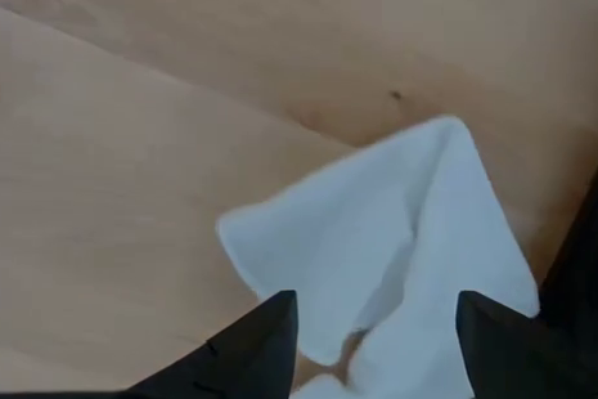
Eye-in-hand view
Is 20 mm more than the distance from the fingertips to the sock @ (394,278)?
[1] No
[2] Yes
[1] No
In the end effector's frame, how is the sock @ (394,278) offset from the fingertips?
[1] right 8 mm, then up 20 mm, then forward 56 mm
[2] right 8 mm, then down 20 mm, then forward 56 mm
[2] right 8 mm, then down 20 mm, then forward 56 mm
